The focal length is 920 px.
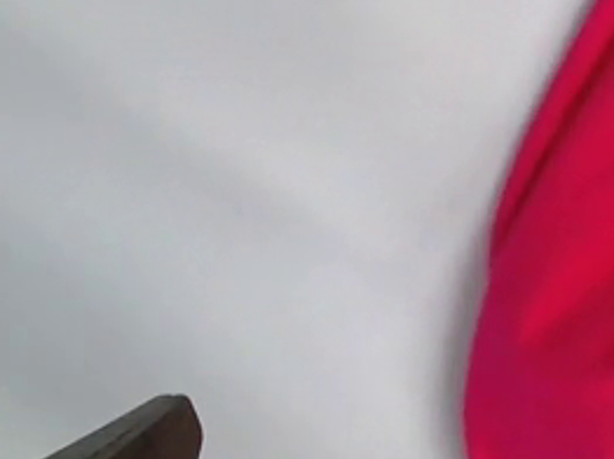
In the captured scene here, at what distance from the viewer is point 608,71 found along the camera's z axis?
0.237 meters

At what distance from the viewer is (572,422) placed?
243 mm

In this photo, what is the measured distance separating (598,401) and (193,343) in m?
0.122

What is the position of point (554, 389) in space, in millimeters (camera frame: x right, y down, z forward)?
(69, 45, 247)

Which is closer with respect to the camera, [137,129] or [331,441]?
[137,129]

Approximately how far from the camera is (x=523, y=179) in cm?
25.3

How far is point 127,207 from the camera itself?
0.890 feet

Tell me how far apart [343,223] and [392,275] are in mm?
21

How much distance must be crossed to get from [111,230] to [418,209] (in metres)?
0.087

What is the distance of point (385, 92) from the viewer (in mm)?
254

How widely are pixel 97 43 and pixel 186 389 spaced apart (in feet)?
0.341

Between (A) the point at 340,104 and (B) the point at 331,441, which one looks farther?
(B) the point at 331,441

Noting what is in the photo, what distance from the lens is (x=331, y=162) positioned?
0.261m

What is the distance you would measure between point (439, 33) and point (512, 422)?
0.368 feet

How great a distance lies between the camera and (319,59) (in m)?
0.253

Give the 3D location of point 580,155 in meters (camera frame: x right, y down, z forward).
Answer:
(0.074, -0.020, 0.242)

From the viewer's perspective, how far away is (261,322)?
0.279 meters

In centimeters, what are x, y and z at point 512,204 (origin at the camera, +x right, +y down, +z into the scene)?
(5.8, -0.7, 25.5)

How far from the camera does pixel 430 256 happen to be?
0.267 meters

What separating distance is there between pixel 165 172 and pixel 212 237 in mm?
22
